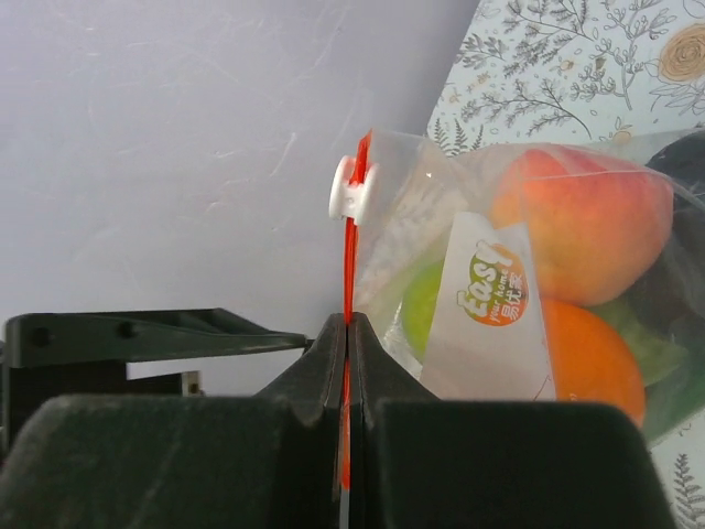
Okay, point (x=41, y=373) versus point (x=279, y=237): which one's closer to the camera?
=> point (x=41, y=373)
What distance is there between point (x=224, y=180) and point (x=279, y=237)? I need it in cm.
=> 10.4
Could you check which is nearer to the camera, point (x=258, y=360) or point (x=377, y=29)?
=> point (x=377, y=29)
Camera-to-point (x=122, y=208) range? I need it in cm.
=> 46.2
Camera distance of point (x=224, y=180)? I need it in cm.
=> 49.1
Calculate the distance from point (x=41, y=373) to point (x=358, y=110). I need it in cm.
=> 42.8
How far is point (x=358, y=110) from me, looking through this camera? I need it in cm.
=> 51.5
